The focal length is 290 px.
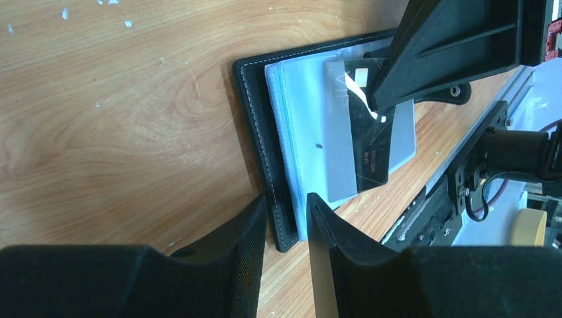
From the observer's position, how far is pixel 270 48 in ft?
0.469

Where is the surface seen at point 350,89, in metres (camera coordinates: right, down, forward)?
(0.038, -0.042, 0.168)

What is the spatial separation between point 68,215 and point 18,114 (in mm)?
36

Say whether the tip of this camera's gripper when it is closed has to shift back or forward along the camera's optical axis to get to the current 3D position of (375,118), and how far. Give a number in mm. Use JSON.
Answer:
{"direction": "forward", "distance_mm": 35}

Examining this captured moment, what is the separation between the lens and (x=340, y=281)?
0.190 feet

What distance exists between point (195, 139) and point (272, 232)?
0.067 m

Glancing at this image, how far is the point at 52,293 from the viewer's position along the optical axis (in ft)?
0.102

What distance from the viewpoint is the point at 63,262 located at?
0.033 meters

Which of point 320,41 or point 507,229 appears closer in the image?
point 320,41

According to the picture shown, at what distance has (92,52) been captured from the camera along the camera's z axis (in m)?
0.096

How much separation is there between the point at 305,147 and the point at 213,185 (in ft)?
0.171

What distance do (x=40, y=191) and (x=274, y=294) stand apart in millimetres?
127

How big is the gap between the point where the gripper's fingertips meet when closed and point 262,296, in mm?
61

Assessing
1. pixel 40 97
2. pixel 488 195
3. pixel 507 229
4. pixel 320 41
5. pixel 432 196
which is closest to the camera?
pixel 40 97

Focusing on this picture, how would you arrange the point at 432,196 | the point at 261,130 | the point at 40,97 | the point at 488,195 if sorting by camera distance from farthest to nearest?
1. the point at 488,195
2. the point at 432,196
3. the point at 261,130
4. the point at 40,97

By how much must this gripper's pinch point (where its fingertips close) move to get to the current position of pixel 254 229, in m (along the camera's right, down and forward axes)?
(-0.011, 0.007, -0.042)

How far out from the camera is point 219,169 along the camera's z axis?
13.4 cm

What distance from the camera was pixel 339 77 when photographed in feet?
0.531

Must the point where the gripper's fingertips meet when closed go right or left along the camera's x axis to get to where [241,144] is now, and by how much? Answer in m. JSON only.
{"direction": "left", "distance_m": 0.021}

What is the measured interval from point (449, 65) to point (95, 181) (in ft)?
0.623

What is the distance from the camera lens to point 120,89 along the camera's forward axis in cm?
10.3

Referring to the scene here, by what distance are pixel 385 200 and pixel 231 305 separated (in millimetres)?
198

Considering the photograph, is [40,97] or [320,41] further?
[320,41]

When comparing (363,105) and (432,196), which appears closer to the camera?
(363,105)

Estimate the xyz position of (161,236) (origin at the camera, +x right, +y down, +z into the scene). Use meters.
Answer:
(-0.053, 0.032, 0.120)

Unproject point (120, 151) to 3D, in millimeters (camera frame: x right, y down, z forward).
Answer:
(-62, -4, 106)

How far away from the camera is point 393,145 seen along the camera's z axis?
0.210m
